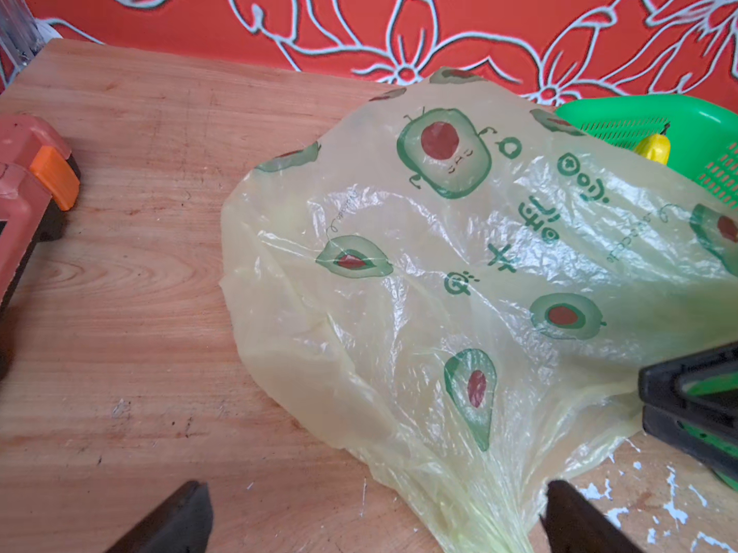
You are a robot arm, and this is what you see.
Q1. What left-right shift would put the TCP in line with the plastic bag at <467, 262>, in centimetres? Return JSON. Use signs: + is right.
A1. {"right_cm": 5.7}

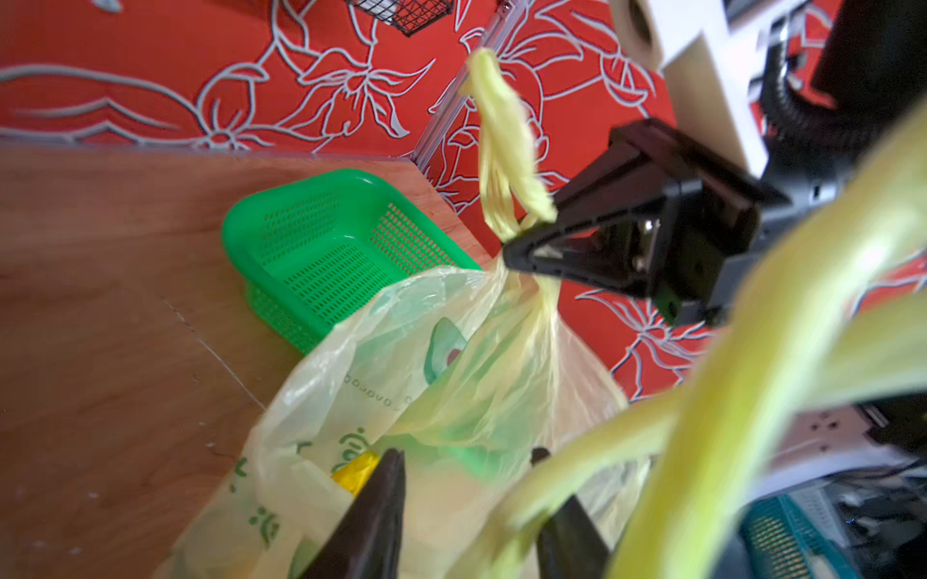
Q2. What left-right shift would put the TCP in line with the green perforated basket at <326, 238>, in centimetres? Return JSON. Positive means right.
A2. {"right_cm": -20.2}

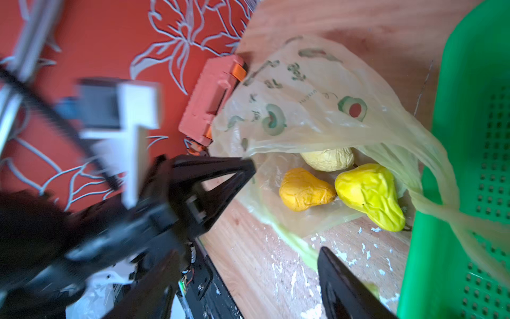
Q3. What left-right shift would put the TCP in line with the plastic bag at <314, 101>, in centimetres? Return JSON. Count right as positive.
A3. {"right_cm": 7.6}

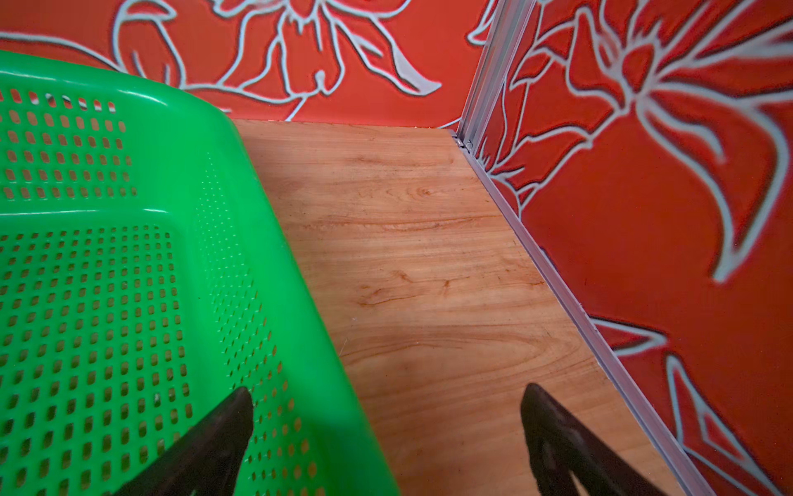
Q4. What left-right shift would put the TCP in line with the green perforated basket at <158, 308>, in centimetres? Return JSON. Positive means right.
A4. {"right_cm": -16.1}

